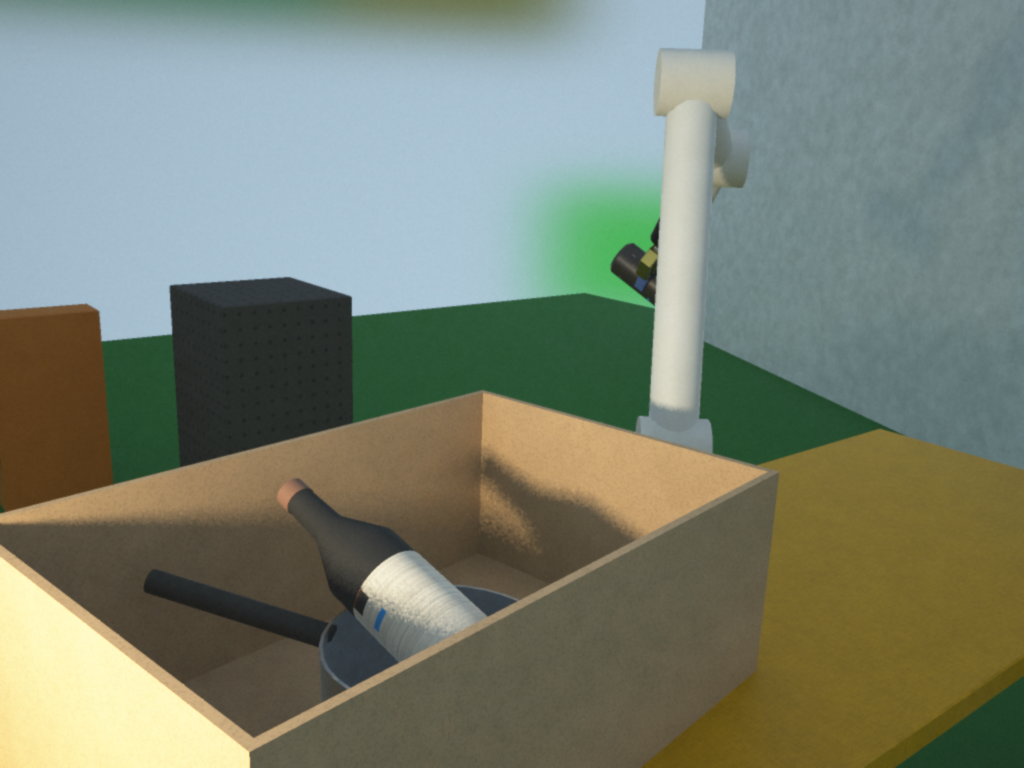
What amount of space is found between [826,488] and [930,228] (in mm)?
2603

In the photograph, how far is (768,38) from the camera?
4.776 meters

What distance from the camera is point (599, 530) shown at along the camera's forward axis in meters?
1.070

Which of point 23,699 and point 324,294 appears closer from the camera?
point 23,699

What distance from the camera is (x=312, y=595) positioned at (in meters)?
1.012

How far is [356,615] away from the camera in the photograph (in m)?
0.790

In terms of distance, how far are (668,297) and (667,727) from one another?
1.805ft

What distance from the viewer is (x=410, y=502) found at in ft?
3.604

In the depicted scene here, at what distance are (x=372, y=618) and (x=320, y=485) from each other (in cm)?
25.1

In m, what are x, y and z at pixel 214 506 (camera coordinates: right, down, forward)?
(-0.286, 0.118, 0.895)

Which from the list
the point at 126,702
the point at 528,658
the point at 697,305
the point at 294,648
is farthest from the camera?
the point at 697,305

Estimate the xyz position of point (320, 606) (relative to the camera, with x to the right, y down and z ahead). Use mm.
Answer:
(-210, 244, 1024)

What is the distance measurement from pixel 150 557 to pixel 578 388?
11.918 feet

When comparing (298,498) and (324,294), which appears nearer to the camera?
(298,498)

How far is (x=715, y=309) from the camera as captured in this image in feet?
17.802

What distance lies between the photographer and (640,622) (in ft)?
2.503

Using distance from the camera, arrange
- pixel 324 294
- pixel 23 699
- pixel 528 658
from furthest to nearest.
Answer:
pixel 324 294 > pixel 23 699 > pixel 528 658

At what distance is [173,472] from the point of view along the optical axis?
2.807 ft

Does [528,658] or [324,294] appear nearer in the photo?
[528,658]

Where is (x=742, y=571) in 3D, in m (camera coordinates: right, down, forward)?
(0.222, 0.180, 0.896)

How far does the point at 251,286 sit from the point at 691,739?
94.77 inches

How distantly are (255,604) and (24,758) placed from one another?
203mm

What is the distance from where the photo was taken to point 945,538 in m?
1.320
